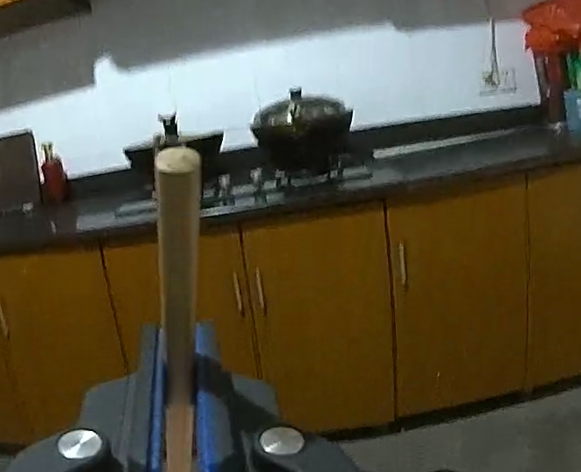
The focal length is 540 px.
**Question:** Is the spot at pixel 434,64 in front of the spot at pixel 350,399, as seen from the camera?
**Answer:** No.

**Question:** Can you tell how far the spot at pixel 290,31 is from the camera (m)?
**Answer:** 1.82

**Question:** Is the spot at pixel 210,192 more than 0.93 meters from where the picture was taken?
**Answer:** Yes.

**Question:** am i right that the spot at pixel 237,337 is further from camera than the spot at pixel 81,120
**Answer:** No.

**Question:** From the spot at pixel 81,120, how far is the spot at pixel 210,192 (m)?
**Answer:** 0.72

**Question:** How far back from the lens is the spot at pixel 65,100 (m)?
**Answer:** 1.84

